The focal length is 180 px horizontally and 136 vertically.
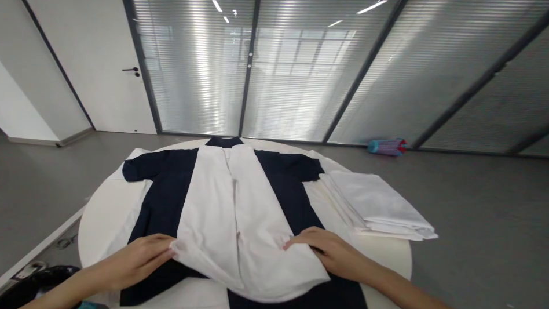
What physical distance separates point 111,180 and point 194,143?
1.122ft

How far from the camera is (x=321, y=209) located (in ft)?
1.647

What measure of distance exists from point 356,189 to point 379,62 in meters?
3.011

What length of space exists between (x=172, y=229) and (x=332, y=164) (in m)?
0.594

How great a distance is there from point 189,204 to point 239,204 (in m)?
0.125

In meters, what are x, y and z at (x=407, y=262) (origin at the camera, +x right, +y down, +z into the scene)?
(0.240, 0.271, 0.415)

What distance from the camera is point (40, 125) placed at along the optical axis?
1444 mm

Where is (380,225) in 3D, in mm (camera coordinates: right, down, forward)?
(205, 193, 436)

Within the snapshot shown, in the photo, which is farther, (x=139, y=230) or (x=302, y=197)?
(x=302, y=197)

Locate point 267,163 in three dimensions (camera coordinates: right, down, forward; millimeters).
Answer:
(-27, 41, 661)

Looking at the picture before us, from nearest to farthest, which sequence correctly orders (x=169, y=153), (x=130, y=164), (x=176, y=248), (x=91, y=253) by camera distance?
(x=176, y=248) → (x=91, y=253) → (x=130, y=164) → (x=169, y=153)

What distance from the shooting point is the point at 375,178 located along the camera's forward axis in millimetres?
592

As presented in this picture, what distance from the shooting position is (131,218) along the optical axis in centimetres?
34.5

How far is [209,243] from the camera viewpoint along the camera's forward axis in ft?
1.060

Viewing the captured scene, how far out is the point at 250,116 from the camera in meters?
4.620

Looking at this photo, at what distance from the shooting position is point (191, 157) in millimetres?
610

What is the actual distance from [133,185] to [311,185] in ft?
1.725

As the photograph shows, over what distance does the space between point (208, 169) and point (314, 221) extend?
346 millimetres

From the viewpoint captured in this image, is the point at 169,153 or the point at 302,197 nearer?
the point at 302,197

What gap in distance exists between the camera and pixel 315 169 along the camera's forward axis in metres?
0.664

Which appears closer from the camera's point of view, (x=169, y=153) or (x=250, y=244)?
(x=250, y=244)

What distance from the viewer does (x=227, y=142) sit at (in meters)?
0.717

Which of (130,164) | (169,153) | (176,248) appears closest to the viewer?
(176,248)
